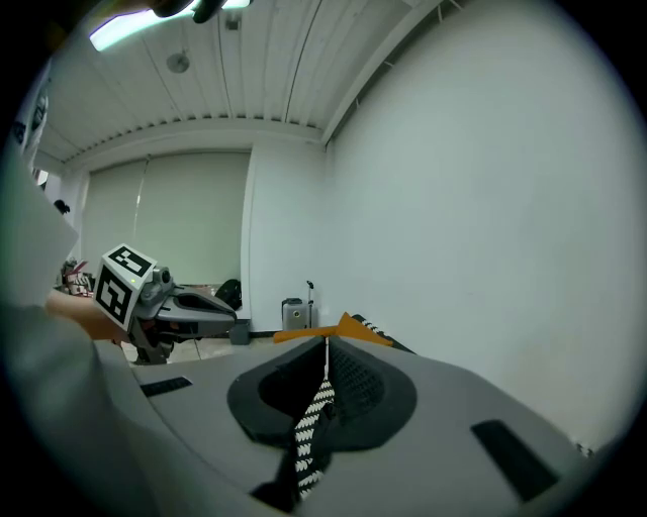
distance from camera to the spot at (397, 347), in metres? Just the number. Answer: 0.79
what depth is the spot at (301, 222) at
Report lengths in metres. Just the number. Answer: 2.14
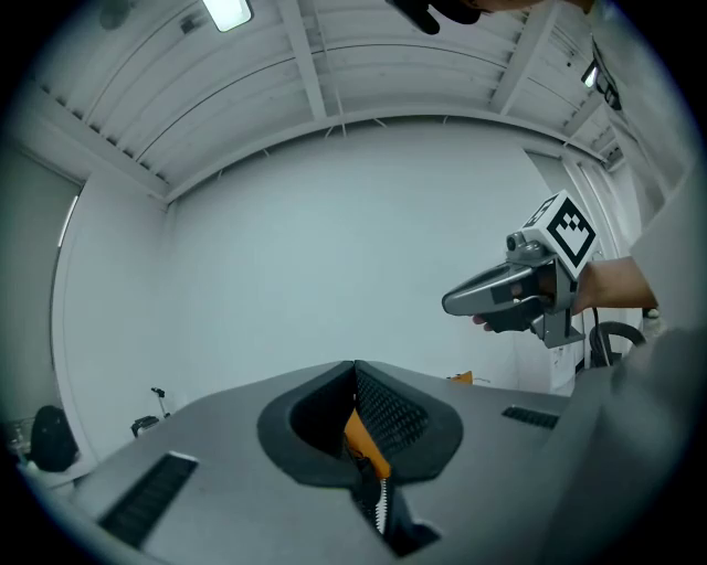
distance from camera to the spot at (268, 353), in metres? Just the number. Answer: 1.08
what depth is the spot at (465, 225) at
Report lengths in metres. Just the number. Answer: 1.15
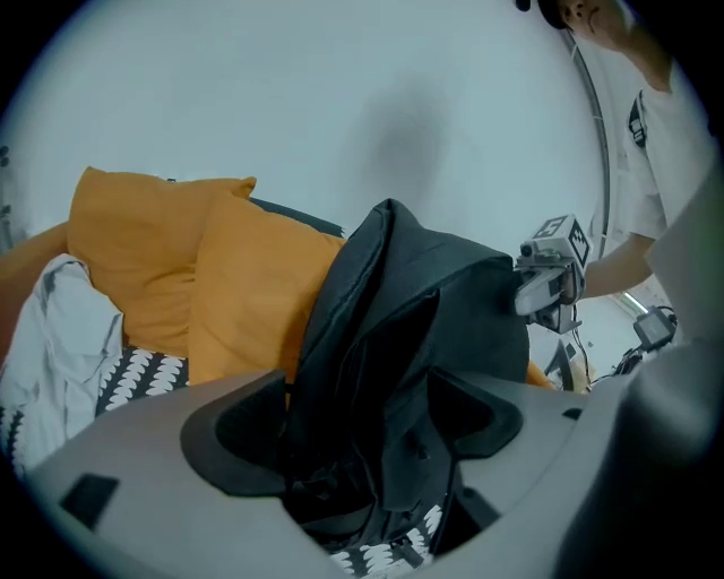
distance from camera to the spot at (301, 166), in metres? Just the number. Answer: 0.38
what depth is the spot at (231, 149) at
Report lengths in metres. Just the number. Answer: 0.30
